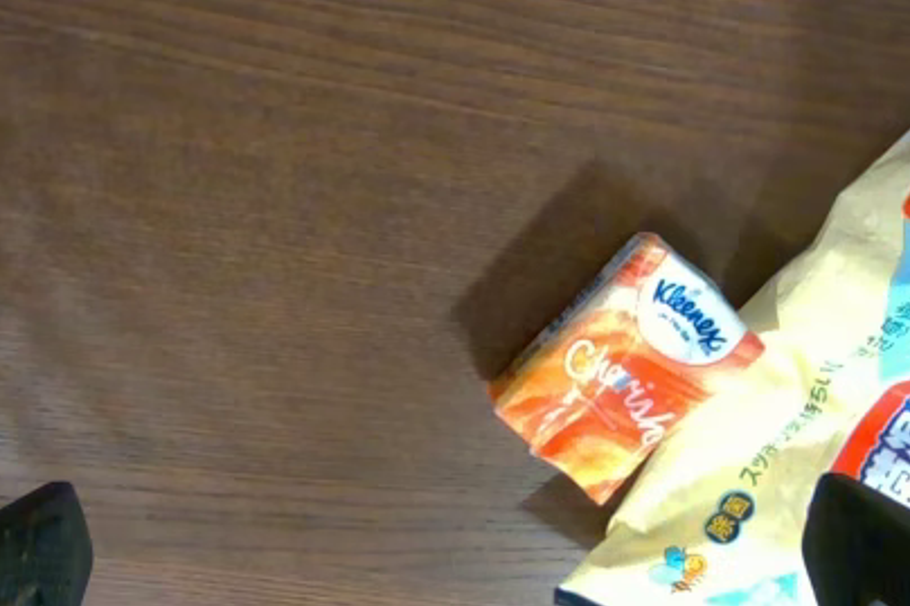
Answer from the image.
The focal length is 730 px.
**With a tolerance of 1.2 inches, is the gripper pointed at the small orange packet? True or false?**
false

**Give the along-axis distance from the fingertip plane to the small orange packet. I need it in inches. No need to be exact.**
5 inches

